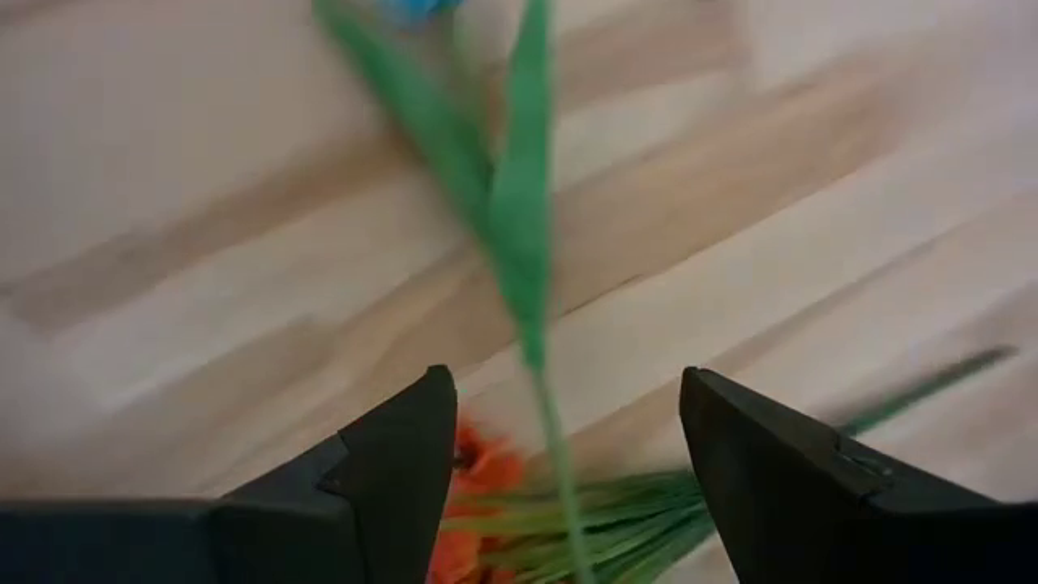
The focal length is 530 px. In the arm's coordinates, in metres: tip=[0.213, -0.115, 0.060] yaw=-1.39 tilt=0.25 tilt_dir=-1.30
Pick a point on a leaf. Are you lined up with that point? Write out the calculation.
Leaf: at (523, 211)
Going straight down, the gripper lands at: (501, 286)
Offset right in the picture ≈ 0.007 m
Offset up in the picture ≈ 0.024 m
Picture right, in the arm's axes = (cos(yaw), sin(yaw)) = (cos(-1.39), sin(-1.39)) = (0.180, -0.984)
Picture up, in the arm's axes = (-sin(yaw), cos(yaw)) = (0.984, 0.180)
Move = offset right × picture right + offset up × picture up = 0.007 × (0.180, -0.984) + 0.024 × (0.984, 0.180) = (0.025, -0.003) m
Target = tip + move = (0.213, -0.115) + (0.025, -0.003) = (0.238, -0.118) m
Distance to move = √(0.025² + (-0.003)²) = 0.025 m
Lined up (within 0.02 m)? 0.025 ≥ 0.02, so no
